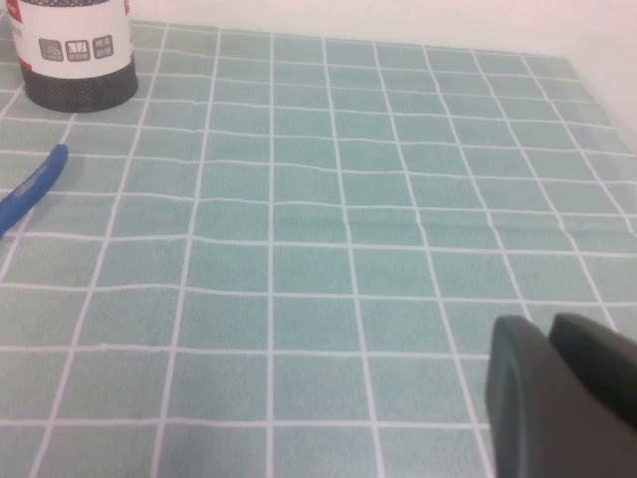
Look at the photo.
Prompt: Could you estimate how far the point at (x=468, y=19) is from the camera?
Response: 55.2 centimeters.

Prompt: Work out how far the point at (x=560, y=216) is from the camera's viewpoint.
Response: 39.8 centimeters.

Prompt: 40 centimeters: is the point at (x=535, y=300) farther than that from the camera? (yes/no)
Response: No.

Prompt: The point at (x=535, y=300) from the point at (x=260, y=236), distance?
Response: 16.0 centimeters.

